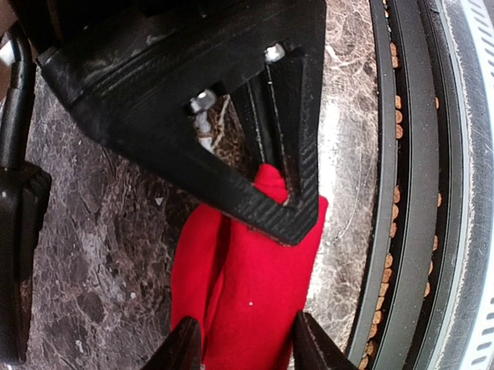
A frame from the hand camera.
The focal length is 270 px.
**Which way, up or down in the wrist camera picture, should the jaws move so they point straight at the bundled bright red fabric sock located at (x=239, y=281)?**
up

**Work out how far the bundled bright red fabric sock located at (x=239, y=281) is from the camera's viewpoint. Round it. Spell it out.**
nine centimetres

